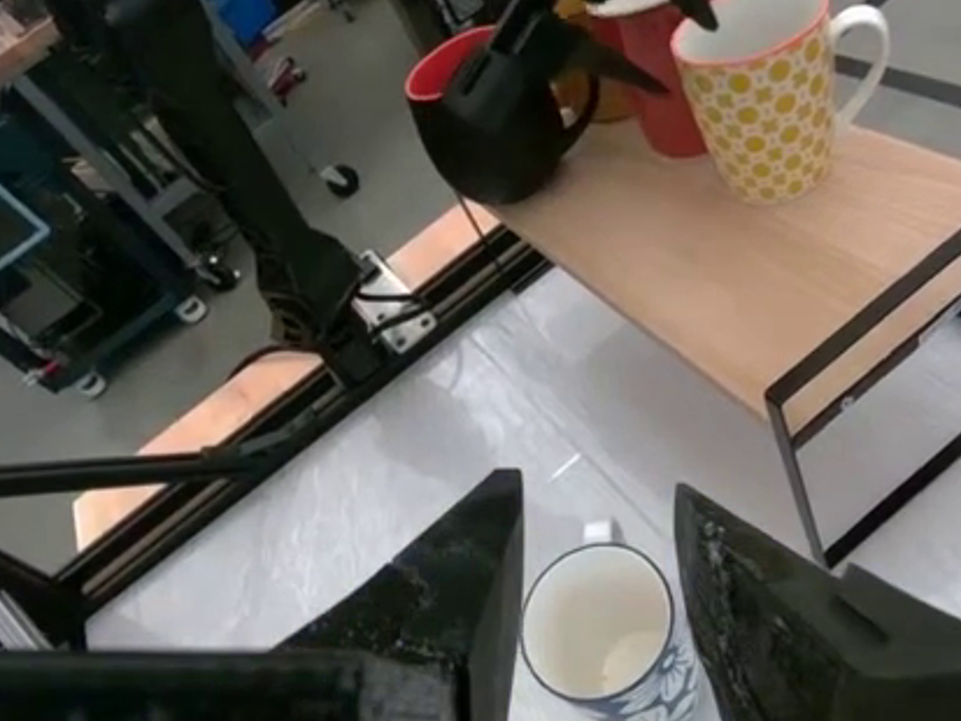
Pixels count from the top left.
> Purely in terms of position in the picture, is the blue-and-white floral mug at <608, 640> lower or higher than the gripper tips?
lower
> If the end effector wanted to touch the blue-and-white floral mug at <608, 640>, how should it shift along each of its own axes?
right by 3.6 centimeters, down by 21.0 centimeters, forward by 21.6 centimeters
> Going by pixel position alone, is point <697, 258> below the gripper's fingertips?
no
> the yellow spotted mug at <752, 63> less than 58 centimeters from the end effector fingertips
yes
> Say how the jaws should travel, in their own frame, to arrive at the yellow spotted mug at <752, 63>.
right by 11.3 centimeters, up by 6.7 centimeters, forward by 33.0 centimeters
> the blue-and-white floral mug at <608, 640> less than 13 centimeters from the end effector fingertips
no
